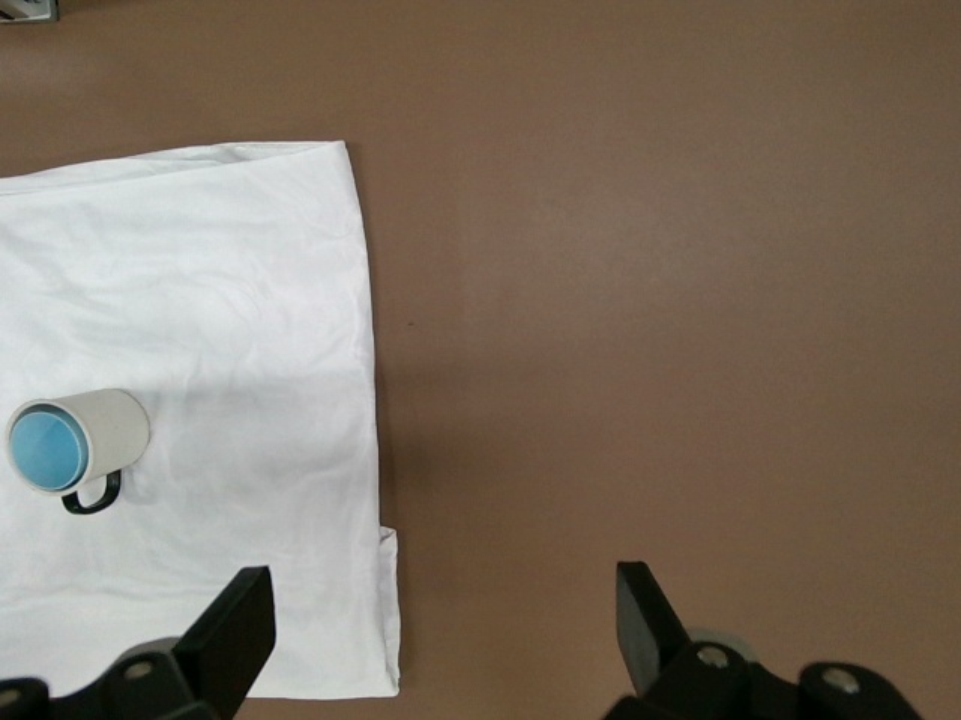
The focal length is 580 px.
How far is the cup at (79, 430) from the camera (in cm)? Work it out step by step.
Real span ~ 10.9 cm
Endpoints: (43, 492), (103, 390)
Span in pixels = sqrt((103 - 43)**2 + (492 - 390)**2) = 118 px
Distance from the camera = focal length * real span / span in pixels = 580 * 10.9 / 118 = 53.6 cm
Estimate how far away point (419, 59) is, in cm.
57.9
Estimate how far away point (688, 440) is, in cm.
60.5
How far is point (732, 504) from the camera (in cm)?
61.0
